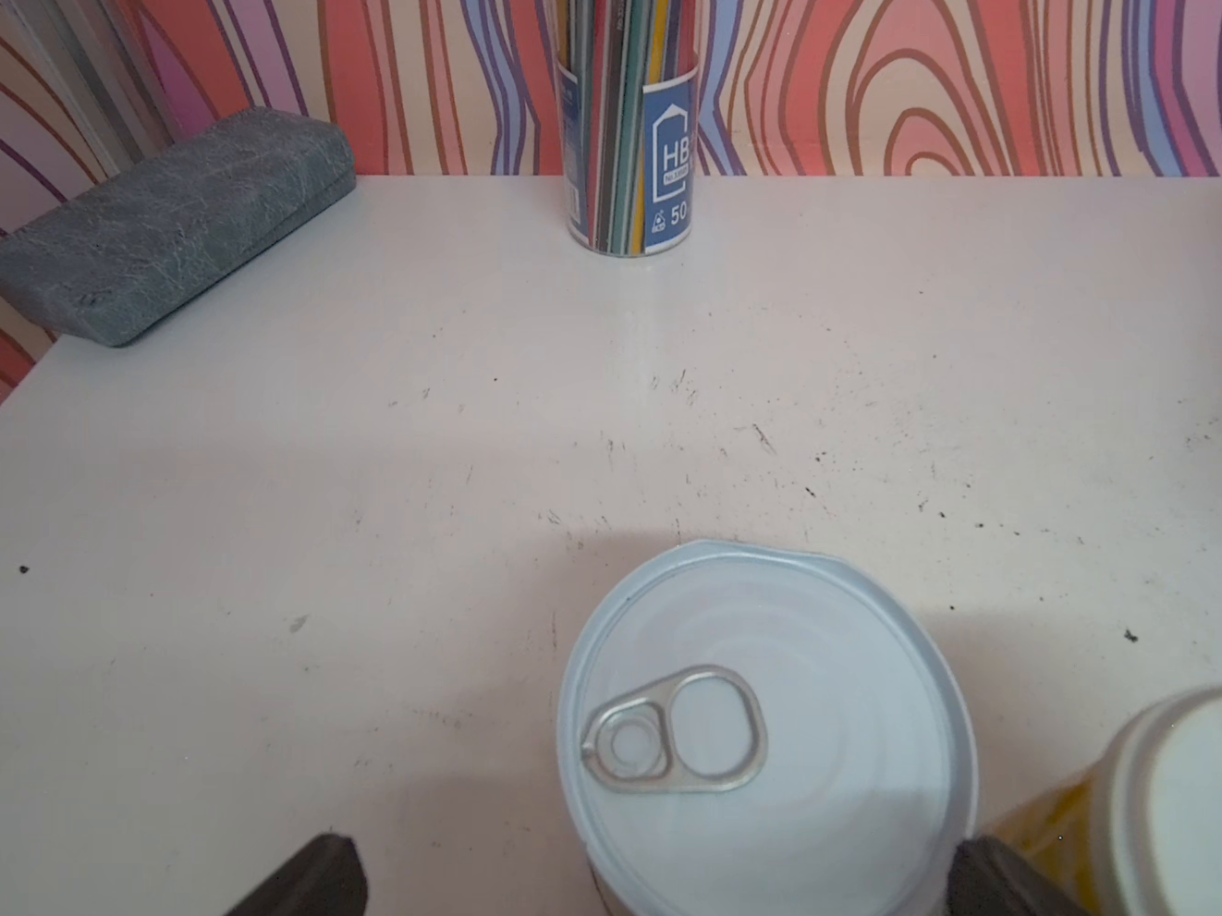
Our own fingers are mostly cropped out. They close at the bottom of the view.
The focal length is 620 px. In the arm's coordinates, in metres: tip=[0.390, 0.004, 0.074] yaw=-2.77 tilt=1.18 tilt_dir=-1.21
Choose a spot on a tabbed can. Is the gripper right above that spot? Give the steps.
Tabbed can: at (761, 751)
Going straight down, the gripper lands at: (652, 882)
Offset right in the picture: about 0.019 m
Offset up in the picture: about 0.019 m
Picture right, in the arm's axes = (cos(yaw), sin(yaw)) = (cos(-2.77), sin(-2.77)) = (-0.932, -0.363)
Picture up, in the arm's axes = (-sin(yaw), cos(yaw)) = (0.363, -0.932)
Move = offset right * picture right + offset up * picture up = 0.019 * (-0.932, -0.363) + 0.019 * (0.363, -0.932) = (-0.011, -0.025) m
Target = tip + move = (0.390, 0.004) + (-0.011, -0.025) = (0.379, -0.021) m
Distance to move = sqrt((-0.011)^2 + (-0.025)^2) = 0.027 m
Lined up (within 0.02 m)? 0.027 >= 0.02, so no
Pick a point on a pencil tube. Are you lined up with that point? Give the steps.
Pencil tube: at (632, 170)
Going straight down, the gripper lands at: (652, 882)
Offset right in the picture: about -0.007 m
Offset up in the picture: about 0.275 m
Picture right, in the arm's axes = (cos(yaw), sin(yaw)) = (cos(-2.77), sin(-2.77)) = (-0.932, -0.363)
Picture up, in the arm's axes = (-sin(yaw), cos(yaw)) = (0.363, -0.932)
Move = offset right * picture right + offset up * picture up = -0.007 * (-0.932, -0.363) + 0.275 * (0.363, -0.932) = (0.106, -0.254) m
Target = tip + move = (0.390, 0.004) + (0.106, -0.254) = (0.496, -0.250) m
Distance to move = sqrt(0.106^2 + (-0.254)^2) = 0.275 m
Lined up (within 0.02 m)? 0.275 >= 0.02, so no
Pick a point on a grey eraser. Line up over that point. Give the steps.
Grey eraser: at (164, 225)
Going straight down, the gripper lands at: (652, 882)
Offset right in the picture: about -0.219 m
Offset up in the picture: about 0.256 m
Picture right, in the arm's axes = (cos(yaw), sin(yaw)) = (cos(-2.77), sin(-2.77)) = (-0.932, -0.363)
Picture up, in the arm's axes = (-sin(yaw), cos(yaw)) = (0.363, -0.932)
Move = offset right * picture right + offset up * picture up = -0.219 * (-0.932, -0.363) + 0.256 * (0.363, -0.932) = (0.297, -0.159) m
Target = tip + move = (0.390, 0.004) + (0.297, -0.159) = (0.687, -0.155) m
Distance to move = sqrt(0.297^2 + (-0.159)^2) = 0.337 m
Already lined up (within 0.02 m)? 0.337 >= 0.02, so no
